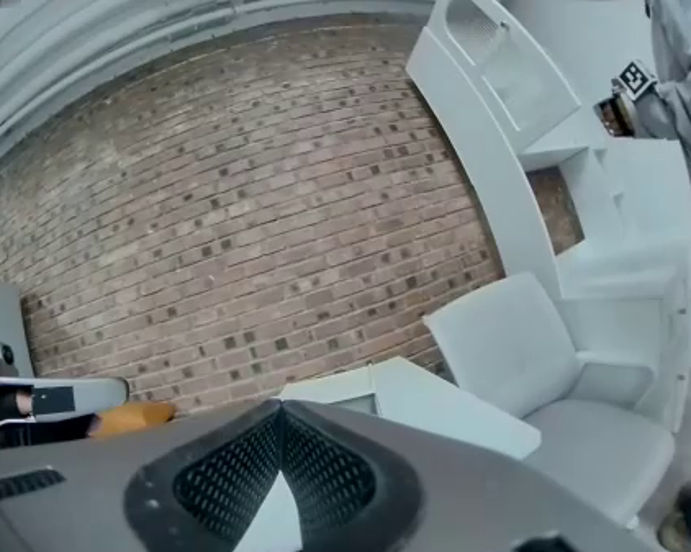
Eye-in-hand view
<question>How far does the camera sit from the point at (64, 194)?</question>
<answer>668 mm from the camera.</answer>
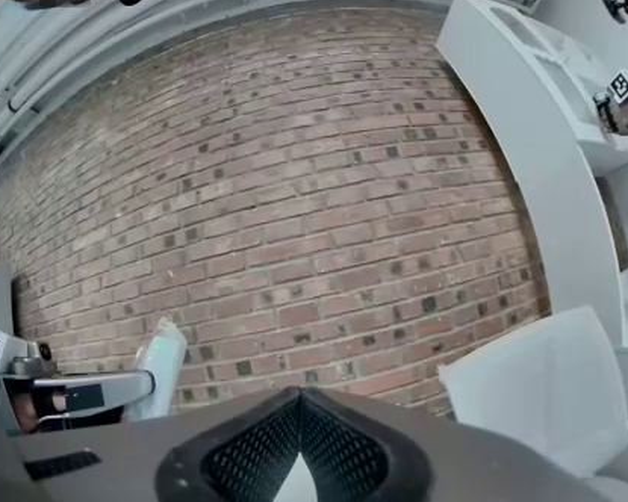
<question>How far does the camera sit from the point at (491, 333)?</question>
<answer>568 mm from the camera.</answer>
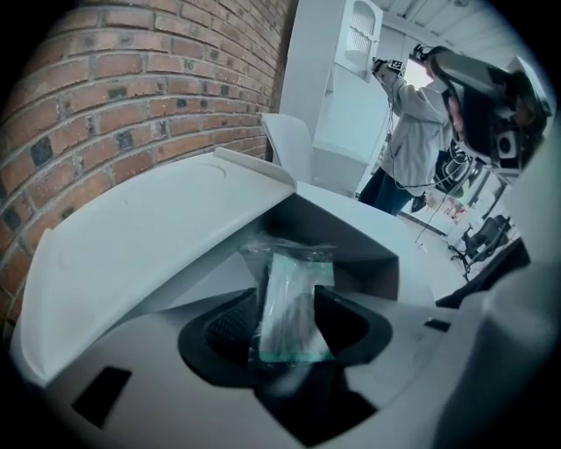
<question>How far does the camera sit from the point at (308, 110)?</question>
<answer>590 mm from the camera.</answer>
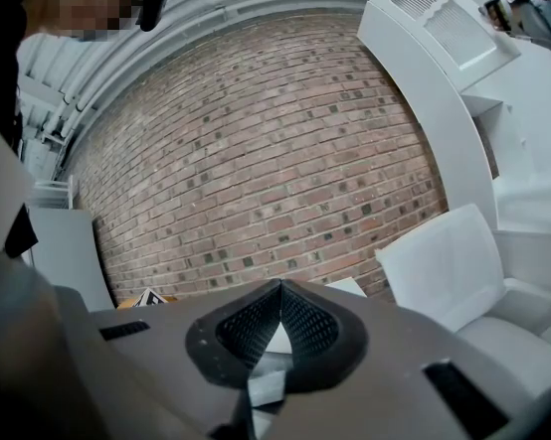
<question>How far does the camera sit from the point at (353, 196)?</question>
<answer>560 mm from the camera.</answer>
